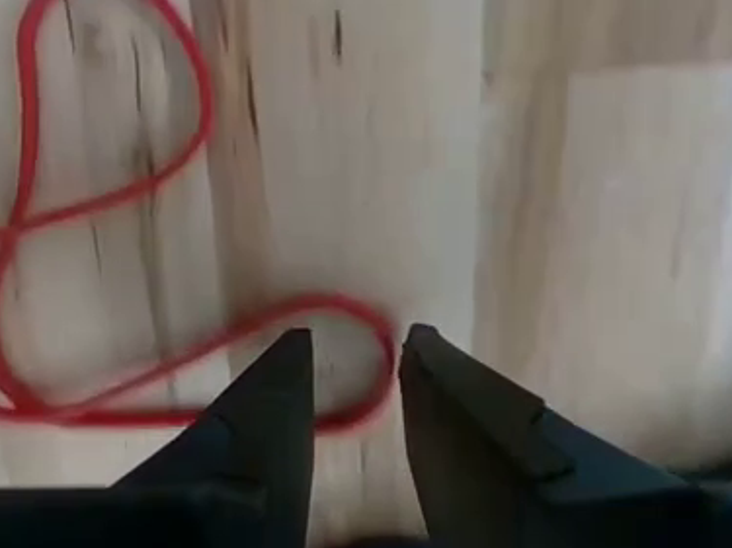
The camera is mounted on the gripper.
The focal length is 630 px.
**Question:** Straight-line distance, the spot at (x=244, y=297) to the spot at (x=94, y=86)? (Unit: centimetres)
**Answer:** Close to 4.2 centimeters.

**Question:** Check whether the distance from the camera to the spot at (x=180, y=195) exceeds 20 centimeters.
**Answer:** No.

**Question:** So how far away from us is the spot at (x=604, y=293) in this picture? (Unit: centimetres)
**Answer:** I'd say 11.6 centimeters.

